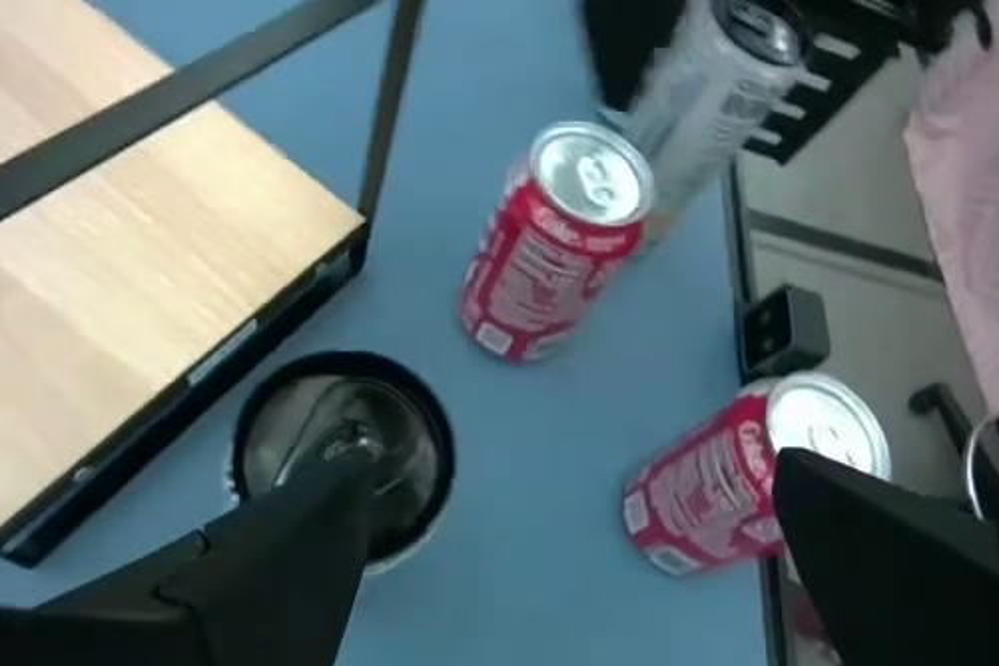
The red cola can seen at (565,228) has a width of 2 in.
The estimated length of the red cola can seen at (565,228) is 5 in.
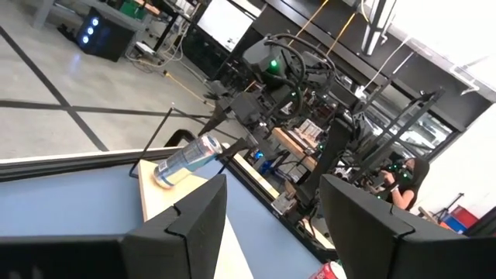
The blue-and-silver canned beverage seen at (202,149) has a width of 2 in.
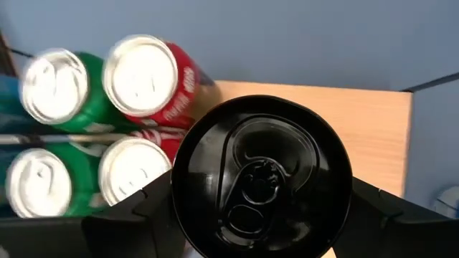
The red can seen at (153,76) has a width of 3 in.
